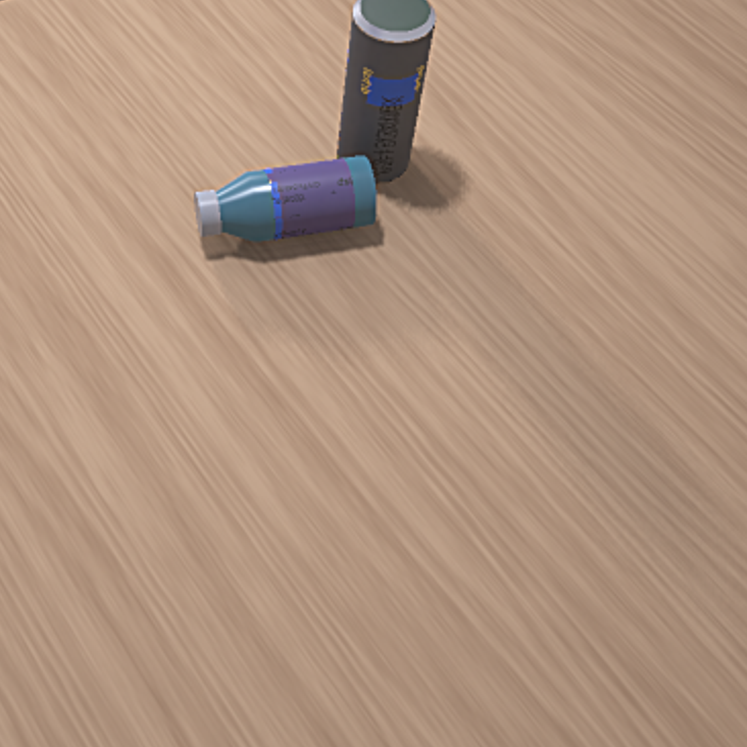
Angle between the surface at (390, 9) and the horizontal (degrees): 0
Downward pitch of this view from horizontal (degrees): 55
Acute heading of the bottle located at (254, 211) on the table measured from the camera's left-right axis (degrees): 15
